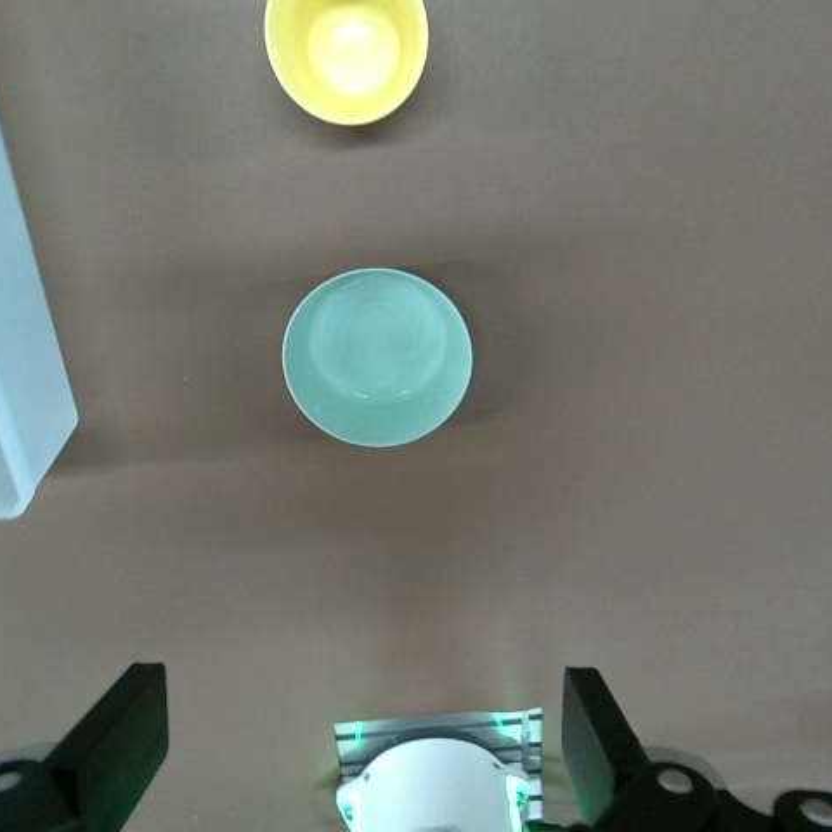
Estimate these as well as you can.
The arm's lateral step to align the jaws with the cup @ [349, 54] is 26 millimetres to the left.
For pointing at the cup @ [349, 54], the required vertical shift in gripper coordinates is up.
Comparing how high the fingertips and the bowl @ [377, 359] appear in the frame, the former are lower.
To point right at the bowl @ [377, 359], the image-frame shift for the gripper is up.
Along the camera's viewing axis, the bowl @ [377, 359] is 478 millimetres out.
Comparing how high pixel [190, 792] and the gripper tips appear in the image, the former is lower.
